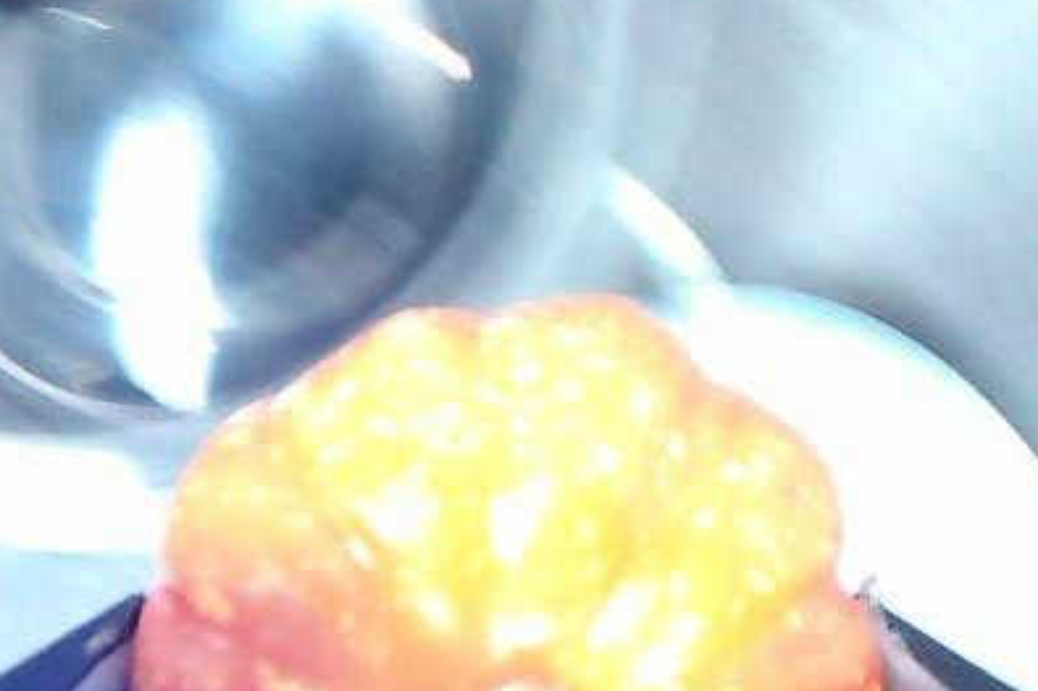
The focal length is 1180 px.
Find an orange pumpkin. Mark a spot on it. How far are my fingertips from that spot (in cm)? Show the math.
Where the fingertips would meet: at (500, 626), depth ≈ 13.4 cm
Orange pumpkin: at (490, 521), depth ≈ 11.2 cm
Ahead = object depth - fingertip depth = 11.2 - 13.4 = -2.2 cm
Right of the fingertips ≈ -0.1 cm
Down from the fingertips ≈ -1.4 cm
Total distance = sqrt(ahead^2 + right^2 + down^2) = sqrt((-2.2)^2 + (-0.1)^2 + (-1.4)^2) = 2.6 cm
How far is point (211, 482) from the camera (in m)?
0.124
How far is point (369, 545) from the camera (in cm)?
11.5
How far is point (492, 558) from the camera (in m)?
0.112
